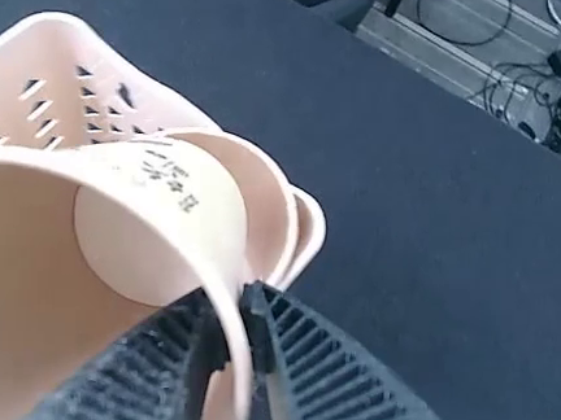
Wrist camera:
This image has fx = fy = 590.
Between the point at (469,30) and the point at (461,278), the object deeper in the scene is the point at (469,30).
Between the point at (288,70) and the point at (546,3), the one closer to the camera is the point at (288,70).
The camera sees the point at (533,252) at a depth of 41 centimeters.
The camera is separated from the point at (425,22) by 136 centimeters.
Along the camera's viewing axis, the point at (340,359) is 11 centimeters out.
The Euclidean distance from the point at (546,3) to the point at (288,70) measures 125 centimeters.
